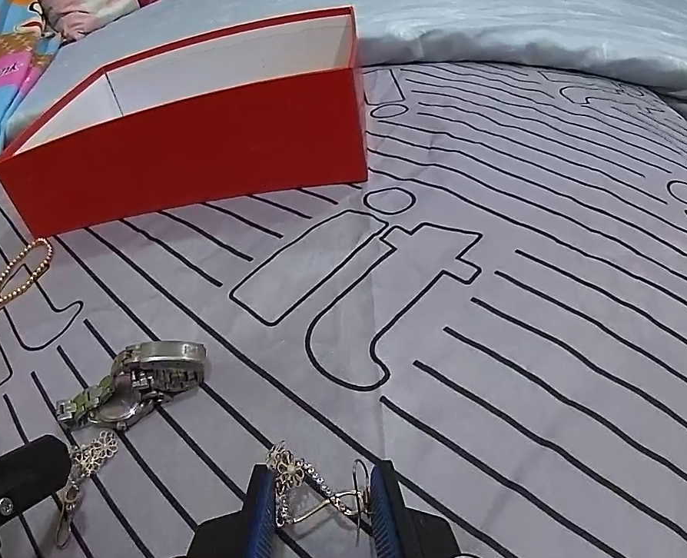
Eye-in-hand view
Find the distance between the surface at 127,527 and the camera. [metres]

~0.132 m.

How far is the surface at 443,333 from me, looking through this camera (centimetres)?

~17.3 cm.

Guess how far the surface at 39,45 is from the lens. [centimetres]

~64.2 cm.

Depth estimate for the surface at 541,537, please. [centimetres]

~11.4 cm.

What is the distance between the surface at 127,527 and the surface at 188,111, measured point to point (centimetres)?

~19.1 cm.

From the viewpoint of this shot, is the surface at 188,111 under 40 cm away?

Yes.

